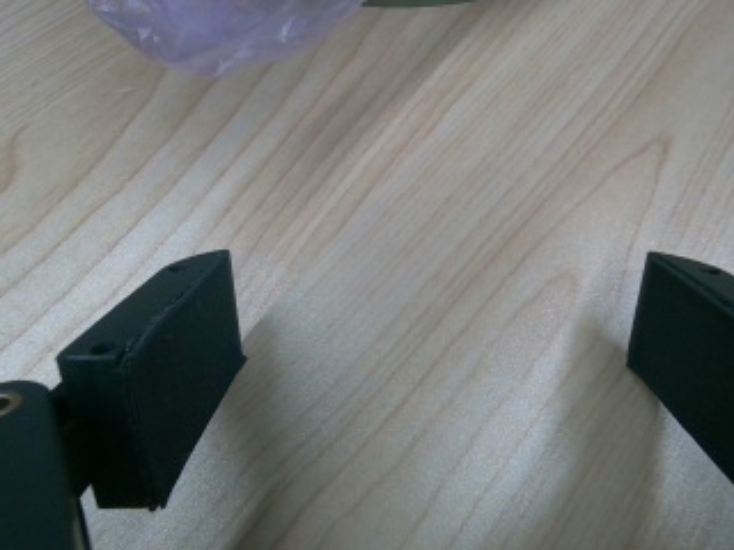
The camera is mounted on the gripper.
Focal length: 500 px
- Distance, the surface at (450, 214) to the surface at (122, 370)?
- 7.7 cm
- What's the straight distance from the surface at (542, 67) over to the surface at (331, 186)?
- 7.0 cm
- At what distance from the camera does the surface at (331, 186) appear?
- 12.1 cm
- How far back from the lens is the surface at (40, 397)?
- 6.4 cm
- Does the surface at (122, 370) sit beyond the 10 cm mark from the camera?
- No
- If I'm looking through this camera, how far away is the surface at (278, 292)?
- 10.9 cm
